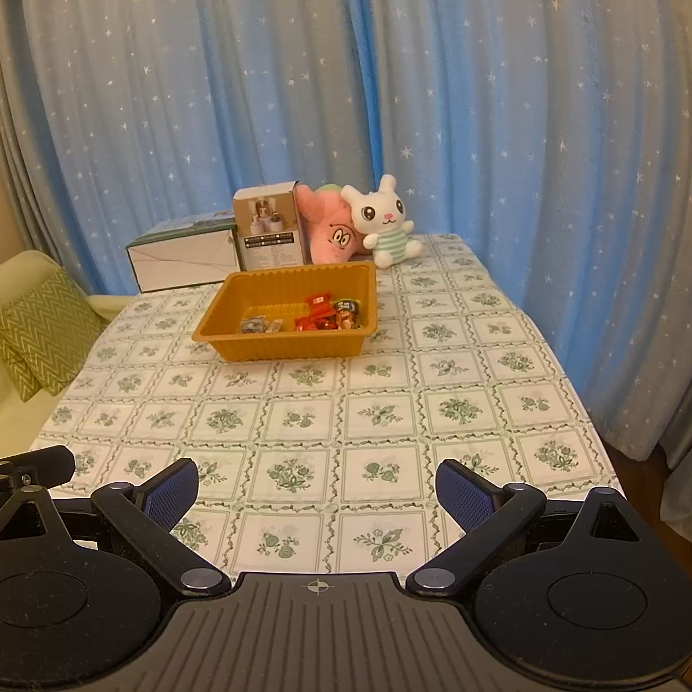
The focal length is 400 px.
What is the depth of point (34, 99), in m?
1.015
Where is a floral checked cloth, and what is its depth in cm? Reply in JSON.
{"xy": [372, 415], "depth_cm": 49.1}
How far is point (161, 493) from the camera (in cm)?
9.9
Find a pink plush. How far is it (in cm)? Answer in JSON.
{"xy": [329, 229], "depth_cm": 82.1}
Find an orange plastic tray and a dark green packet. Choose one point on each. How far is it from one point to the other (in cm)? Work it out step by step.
Orange plastic tray: at (287, 344), depth ≈ 57.5 cm
Dark green packet: at (348, 306), depth ≈ 66.9 cm
Difference in the image plane ≈ 11.8 cm
Depth difference = 66.9 − 57.5 = 9.4 cm
Distance = √(difference in the image plane² + depth difference²) = √(11.8² + 9.4²) = 15.1 cm
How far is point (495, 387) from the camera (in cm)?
49.7
